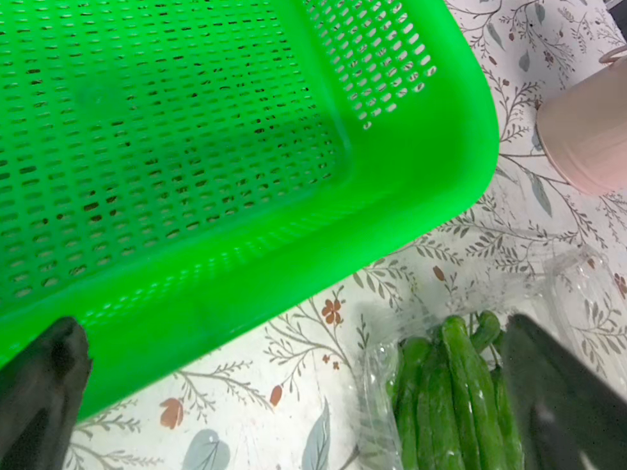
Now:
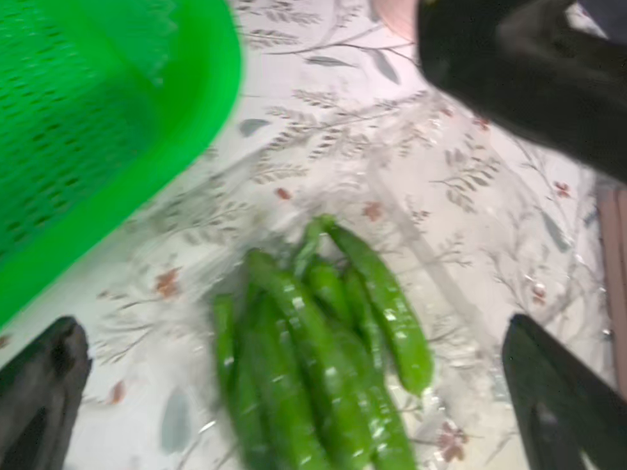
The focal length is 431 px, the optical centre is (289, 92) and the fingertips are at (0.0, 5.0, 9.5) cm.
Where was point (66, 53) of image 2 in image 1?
[293, 68]
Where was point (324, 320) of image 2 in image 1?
[490, 417]
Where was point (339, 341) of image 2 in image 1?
[505, 445]
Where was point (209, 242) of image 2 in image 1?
[371, 289]
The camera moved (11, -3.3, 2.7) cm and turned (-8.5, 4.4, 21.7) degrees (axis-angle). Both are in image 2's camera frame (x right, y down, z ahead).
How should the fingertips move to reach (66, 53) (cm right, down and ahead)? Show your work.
In image 1: (293, 68)
Lens distortion: small
Corrected for the turn = (293, 68) rotated by (8.5, -4.4, -21.7) degrees = (239, 11)
Parallax in x = 239 − 66 = 173 px
Pixels from centre = 239 − 289 = -50 px
Depth = (focal length × move right − pixels from centre × move ahead) ÷ parallax = (431 × 11 − (-50) × 2.7) ÷ 173 = (4741 − (-135)) ÷ 173 = 4876 ÷ 173 = 28.2 cm
Right of the camera ≈ -14.6 cm
Down from the camera ≈ -2.4 cm
Offset = (right, down, depth) − fingertips = (-14.6, -2.4, 28.2) − (0.0, 5.0, 9.5) = (-14.6, -7.4, 18.7) cm
Between the fingers? no
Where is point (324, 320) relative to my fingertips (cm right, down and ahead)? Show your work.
In image 1: (490, 417)
Lens distortion: small
Corrected for the turn = (490, 417) rotated by (8.5, -4.4, -21.7) degrees = (519, 240)
Parallax in x = 519 − 324 = 195 px
Pixels from centre = 519 − 289 = 230 px
Depth = (focal length × move right − pixels from centre × move ahead) ÷ parallax = (431 × 11 − 230 × 2.7) ÷ 195 = (4741 − 621) ÷ 195 = 4120 ÷ 195 = 21.1 cm
Right of the camera ≈ 1.7 cm
Down from the camera ≈ 10.5 cm
Offset = (right, down, depth) − fingertips = (1.7, 10.5, 21.1) − (0.0, 5.0, 9.5) = (1.7, 5.5, 11.6) cm
Between the fingers? no
